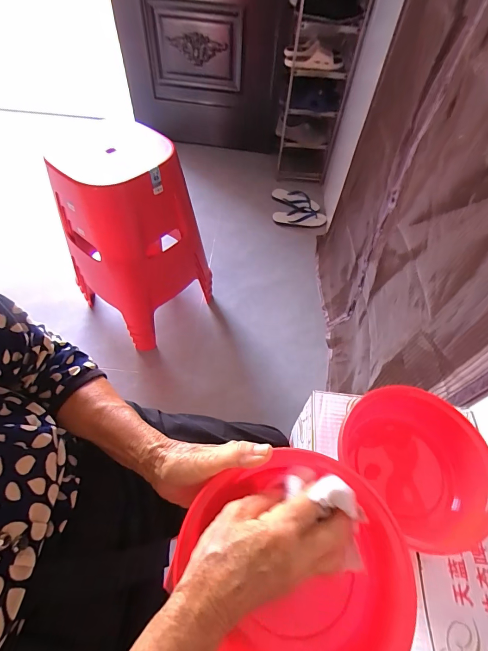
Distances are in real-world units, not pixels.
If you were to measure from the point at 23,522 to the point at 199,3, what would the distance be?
1.990 meters

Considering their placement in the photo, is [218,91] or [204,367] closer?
[204,367]

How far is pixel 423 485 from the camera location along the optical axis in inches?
15.71

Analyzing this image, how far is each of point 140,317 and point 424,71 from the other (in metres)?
0.964

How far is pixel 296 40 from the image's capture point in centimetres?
144.2

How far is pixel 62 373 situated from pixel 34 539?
0.471 feet

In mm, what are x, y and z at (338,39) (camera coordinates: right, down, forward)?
(392, -1183, 1380)

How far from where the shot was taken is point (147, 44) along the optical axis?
5.363ft

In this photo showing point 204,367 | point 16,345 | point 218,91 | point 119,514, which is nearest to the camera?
point 16,345

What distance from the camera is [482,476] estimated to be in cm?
36.8

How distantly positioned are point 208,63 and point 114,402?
1.912 metres

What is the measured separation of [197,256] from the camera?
44.55 inches

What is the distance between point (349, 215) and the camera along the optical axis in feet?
4.476

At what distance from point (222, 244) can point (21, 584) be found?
1403 mm

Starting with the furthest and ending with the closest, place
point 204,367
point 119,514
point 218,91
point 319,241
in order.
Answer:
point 218,91, point 319,241, point 204,367, point 119,514

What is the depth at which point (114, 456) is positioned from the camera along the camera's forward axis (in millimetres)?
329

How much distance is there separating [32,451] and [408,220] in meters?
0.762

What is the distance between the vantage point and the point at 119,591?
1.090ft

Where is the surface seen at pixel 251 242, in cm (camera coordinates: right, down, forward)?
(3.5, -38.1, 153.9)

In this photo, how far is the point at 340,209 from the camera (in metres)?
1.469

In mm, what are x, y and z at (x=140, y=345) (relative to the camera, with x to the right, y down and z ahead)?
(-349, 67, 1132)

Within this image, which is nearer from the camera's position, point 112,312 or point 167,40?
point 112,312

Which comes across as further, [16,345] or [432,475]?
[432,475]
